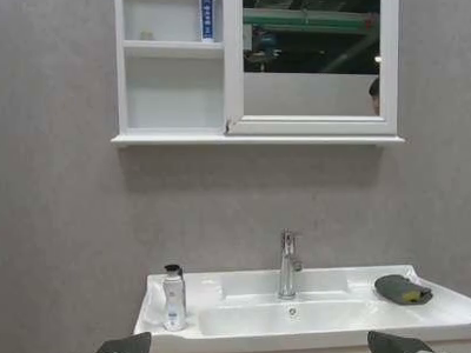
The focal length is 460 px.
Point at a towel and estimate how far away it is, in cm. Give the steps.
Location: (403, 288)
Edge pixels: (377, 279), (425, 302)
Span in the image = √((425 - 377)² + (302 - 279)²) = 53 px
True span ≈ 14.6 cm
Depth = focal length × true span / span in the image = 460 × 14.6 / 53 = 126.7 cm
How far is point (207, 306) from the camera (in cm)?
126.4
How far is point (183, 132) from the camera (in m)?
1.254
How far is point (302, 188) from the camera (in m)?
1.389
